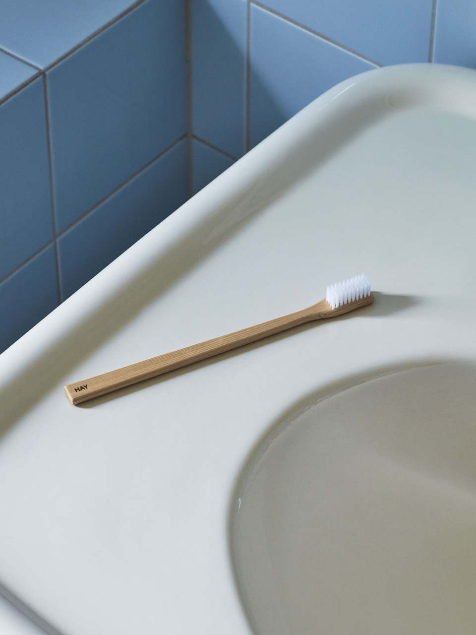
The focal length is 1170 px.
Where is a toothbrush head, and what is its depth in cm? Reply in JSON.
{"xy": [348, 290], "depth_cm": 65.0}
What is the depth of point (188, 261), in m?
0.679
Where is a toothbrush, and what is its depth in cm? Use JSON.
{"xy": [219, 345], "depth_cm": 63.1}
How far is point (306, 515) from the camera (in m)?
0.600
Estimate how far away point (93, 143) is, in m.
0.930
